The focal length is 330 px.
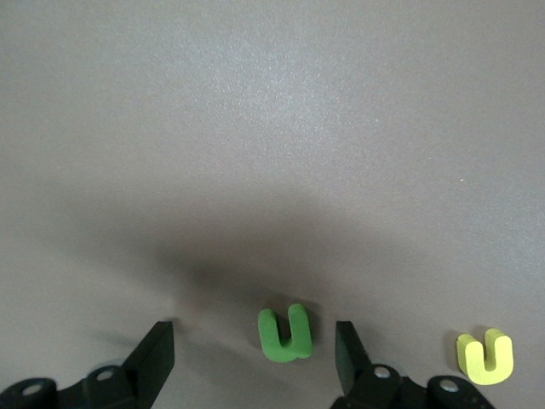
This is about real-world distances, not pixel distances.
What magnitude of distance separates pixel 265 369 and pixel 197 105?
12.7 cm

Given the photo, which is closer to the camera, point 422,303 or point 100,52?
point 100,52

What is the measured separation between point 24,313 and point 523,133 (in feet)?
0.799

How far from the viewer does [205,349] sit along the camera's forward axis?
157 millimetres

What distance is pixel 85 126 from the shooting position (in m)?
0.141

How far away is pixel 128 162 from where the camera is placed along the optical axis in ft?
0.471

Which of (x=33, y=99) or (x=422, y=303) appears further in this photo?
(x=422, y=303)

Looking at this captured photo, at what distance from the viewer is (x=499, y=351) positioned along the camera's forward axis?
0.512ft

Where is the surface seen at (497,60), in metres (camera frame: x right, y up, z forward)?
(0.099, 0.065, 0.145)

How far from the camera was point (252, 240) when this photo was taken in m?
0.151

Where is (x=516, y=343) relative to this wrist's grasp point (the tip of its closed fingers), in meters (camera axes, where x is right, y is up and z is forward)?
(0.132, -0.006, 0.000)

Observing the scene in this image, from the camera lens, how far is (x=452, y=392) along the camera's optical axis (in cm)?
9.6

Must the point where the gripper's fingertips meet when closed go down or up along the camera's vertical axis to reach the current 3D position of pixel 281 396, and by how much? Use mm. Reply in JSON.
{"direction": "down", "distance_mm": 31}

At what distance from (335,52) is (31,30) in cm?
12.6

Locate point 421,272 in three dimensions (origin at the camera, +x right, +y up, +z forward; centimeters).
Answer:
(7.0, -3.1, 15.7)

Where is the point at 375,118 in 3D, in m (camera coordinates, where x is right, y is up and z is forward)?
(0.045, 0.040, 0.146)

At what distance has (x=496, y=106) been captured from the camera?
14.8cm

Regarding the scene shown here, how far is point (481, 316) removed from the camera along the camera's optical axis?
0.162m

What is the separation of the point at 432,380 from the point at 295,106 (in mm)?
114

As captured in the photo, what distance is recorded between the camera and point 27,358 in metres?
0.153

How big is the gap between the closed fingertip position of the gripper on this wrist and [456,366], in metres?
0.103

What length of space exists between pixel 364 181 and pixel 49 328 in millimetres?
160

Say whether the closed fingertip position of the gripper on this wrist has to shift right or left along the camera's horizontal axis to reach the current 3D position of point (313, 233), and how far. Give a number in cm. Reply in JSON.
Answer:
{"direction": "right", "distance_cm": 2.8}

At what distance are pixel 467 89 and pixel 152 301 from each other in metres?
0.172
